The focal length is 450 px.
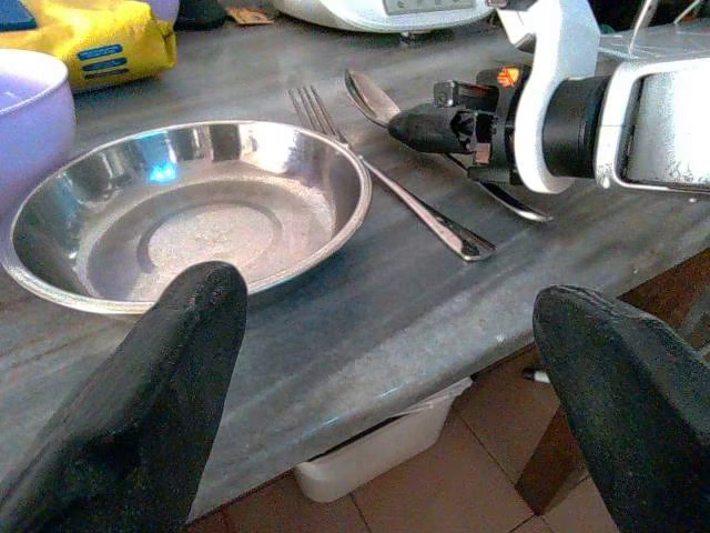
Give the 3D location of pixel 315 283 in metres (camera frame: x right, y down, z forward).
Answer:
(-0.019, 0.008, 0.202)

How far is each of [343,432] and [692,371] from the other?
0.373 ft

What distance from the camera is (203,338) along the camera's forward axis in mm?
75

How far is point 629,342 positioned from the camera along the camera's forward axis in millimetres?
72

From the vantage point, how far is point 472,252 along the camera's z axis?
0.706 ft

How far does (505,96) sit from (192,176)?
168mm

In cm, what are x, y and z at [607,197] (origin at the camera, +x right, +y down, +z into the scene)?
(13.9, -3.8, 25.1)

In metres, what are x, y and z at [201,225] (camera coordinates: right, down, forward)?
(-0.080, -0.020, 0.230)

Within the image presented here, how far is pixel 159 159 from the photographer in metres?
0.25

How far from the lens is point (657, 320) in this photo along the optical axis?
0.08 meters

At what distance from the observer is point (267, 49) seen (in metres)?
0.49

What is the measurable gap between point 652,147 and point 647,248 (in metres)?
0.07

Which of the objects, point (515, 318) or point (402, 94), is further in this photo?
point (402, 94)

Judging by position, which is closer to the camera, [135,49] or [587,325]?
[587,325]

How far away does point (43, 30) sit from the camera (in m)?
0.33

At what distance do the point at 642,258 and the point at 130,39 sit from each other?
384mm

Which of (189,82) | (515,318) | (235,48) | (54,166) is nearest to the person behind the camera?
(515,318)

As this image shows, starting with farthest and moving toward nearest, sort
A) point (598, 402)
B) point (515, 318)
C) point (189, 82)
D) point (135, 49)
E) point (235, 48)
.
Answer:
1. point (235, 48)
2. point (189, 82)
3. point (135, 49)
4. point (515, 318)
5. point (598, 402)

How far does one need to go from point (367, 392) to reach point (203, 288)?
9.5 cm

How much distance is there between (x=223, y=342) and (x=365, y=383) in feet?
0.29

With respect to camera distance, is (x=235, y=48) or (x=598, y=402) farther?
(x=235, y=48)

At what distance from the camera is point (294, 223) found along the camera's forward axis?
0.23 meters

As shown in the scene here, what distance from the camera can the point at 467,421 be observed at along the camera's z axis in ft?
3.00
